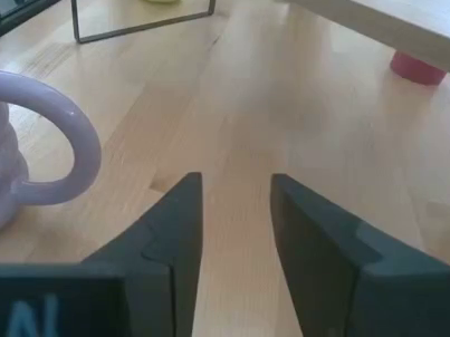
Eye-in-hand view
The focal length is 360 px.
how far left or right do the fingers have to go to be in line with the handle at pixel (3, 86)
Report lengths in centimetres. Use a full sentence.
The left/right displacement of the handle at pixel (3, 86) relative to the tool tip is 9.8 centimetres left.

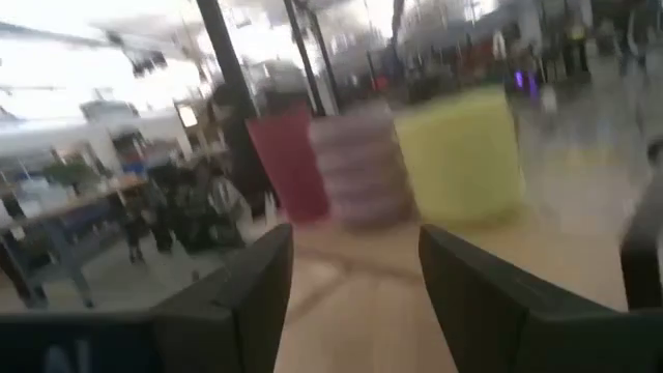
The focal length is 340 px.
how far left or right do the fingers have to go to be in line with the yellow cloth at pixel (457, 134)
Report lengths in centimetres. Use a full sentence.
The left/right displacement of the yellow cloth at pixel (457, 134) relative to the tool tip is 8.0 centimetres right.

